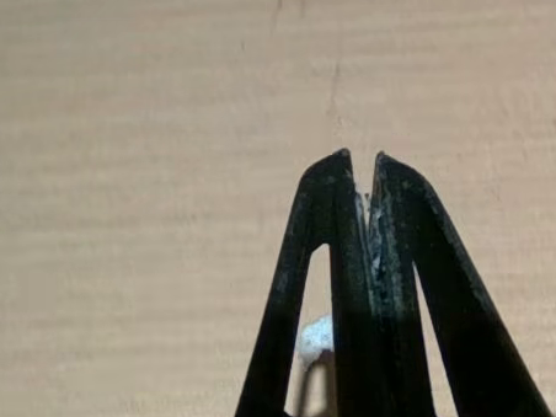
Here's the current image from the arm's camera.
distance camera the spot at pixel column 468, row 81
I'd estimate 28.8 cm.

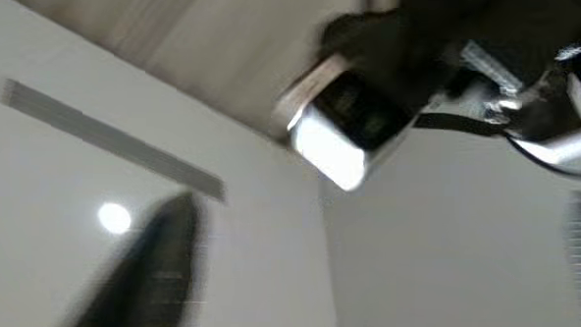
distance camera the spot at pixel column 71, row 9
I'd estimate 251.6 cm.

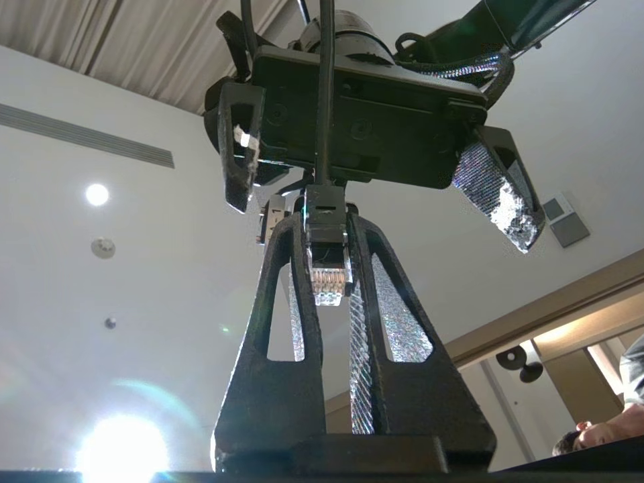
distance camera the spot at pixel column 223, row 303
I'd estimate 202.5 cm.

